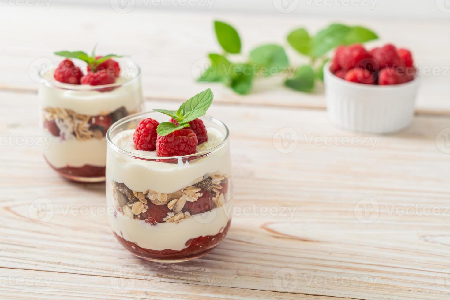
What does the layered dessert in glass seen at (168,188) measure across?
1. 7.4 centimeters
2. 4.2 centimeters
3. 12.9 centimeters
1.

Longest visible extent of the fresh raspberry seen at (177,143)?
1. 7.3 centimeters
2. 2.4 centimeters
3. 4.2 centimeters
2.

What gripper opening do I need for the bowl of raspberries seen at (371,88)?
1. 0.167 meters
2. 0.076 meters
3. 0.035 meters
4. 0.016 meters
2.

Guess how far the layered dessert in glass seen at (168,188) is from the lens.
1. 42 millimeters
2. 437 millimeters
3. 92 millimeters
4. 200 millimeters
2.

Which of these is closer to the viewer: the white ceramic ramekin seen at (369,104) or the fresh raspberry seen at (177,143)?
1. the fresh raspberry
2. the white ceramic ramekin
1.

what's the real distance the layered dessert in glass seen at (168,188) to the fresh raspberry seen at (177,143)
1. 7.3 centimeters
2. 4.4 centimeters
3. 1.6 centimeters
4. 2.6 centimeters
4.

